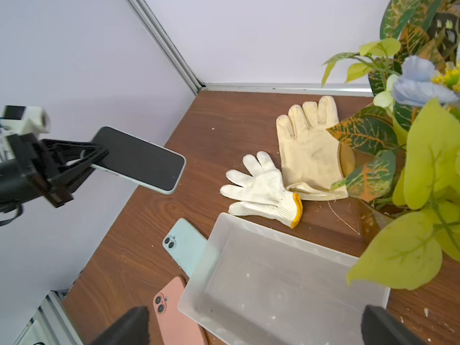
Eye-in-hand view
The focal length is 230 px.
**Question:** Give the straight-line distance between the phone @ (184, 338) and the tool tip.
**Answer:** 39.1 cm

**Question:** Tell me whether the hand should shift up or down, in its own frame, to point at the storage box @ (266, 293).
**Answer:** down

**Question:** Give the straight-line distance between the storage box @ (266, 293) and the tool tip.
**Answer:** 32.2 cm

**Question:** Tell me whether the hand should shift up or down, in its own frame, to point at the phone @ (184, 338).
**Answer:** down

